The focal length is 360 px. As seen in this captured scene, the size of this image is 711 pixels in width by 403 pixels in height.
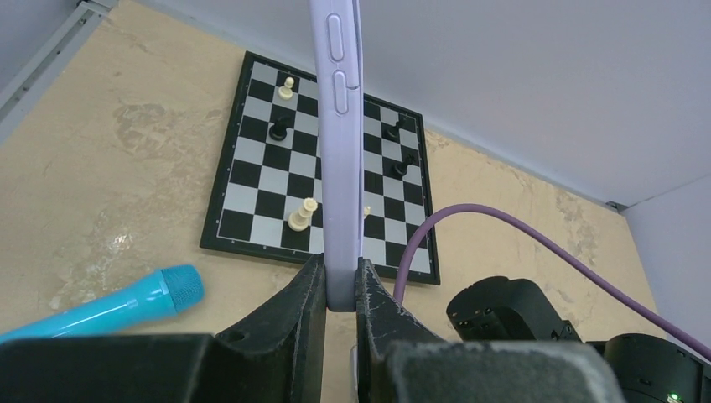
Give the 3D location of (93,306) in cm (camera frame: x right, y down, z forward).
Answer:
(-23.2, 8.8, 30.9)

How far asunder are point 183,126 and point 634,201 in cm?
99.2

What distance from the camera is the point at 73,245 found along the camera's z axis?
0.35 metres

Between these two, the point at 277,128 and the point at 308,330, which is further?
the point at 277,128

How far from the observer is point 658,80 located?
0.58m

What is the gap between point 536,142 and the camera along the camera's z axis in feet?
2.38

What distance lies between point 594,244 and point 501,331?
2.107ft

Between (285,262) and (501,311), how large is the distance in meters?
0.27

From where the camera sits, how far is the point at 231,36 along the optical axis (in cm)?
56.4

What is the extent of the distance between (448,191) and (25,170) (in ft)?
1.83

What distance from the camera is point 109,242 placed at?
1.198ft

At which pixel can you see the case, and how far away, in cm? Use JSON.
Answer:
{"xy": [337, 127], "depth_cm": 10.4}

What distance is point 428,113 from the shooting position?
683 millimetres

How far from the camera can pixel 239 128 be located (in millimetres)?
470

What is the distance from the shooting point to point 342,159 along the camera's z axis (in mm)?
108

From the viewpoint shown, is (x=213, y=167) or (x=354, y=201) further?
(x=213, y=167)

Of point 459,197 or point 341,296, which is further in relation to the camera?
point 459,197

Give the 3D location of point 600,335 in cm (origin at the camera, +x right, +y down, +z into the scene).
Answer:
(42.7, 23.3, 63.5)
